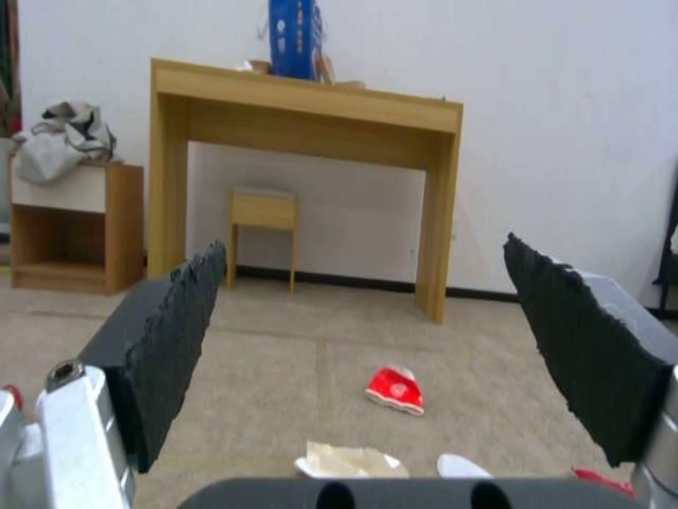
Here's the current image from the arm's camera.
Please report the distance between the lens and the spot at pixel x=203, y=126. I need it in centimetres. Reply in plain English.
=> The depth of the spot at pixel x=203, y=126 is 182.1 centimetres.
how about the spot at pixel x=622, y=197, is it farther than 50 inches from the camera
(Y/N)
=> Y
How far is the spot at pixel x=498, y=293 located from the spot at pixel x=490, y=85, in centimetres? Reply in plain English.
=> A string stretched from the spot at pixel x=498, y=293 to the spot at pixel x=490, y=85 would measure 93.0 centimetres.
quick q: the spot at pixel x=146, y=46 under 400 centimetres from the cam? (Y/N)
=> Y
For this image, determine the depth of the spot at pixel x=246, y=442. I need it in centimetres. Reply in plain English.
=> The distance between the lens and the spot at pixel x=246, y=442 is 77.4 centimetres.
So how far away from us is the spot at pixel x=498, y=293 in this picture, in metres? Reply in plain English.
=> In this image, the depth of the spot at pixel x=498, y=293 is roughly 2.115 metres.
